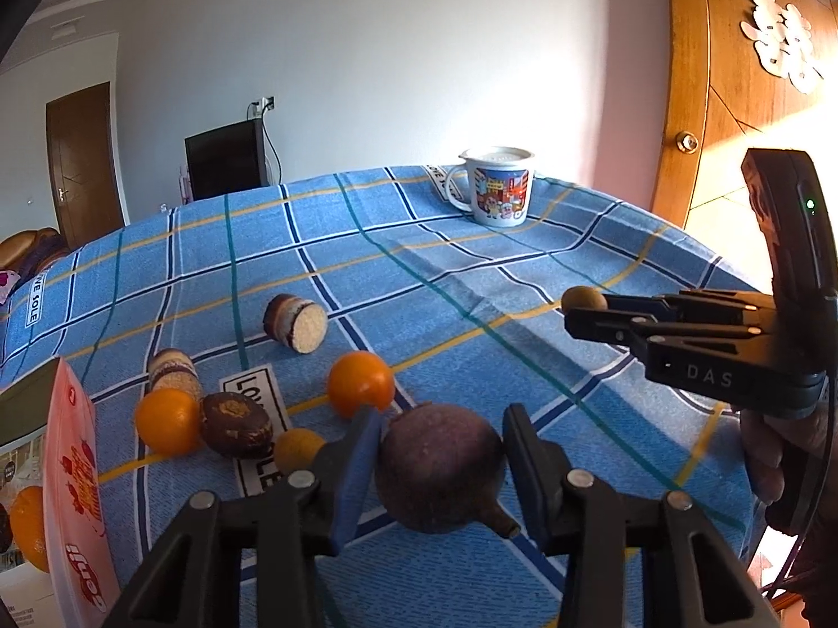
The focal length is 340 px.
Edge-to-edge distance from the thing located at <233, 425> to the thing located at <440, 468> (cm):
6.1 cm
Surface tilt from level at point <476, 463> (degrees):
25°
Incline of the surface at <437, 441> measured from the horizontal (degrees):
8°
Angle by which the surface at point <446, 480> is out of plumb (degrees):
56°
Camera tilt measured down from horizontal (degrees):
33°
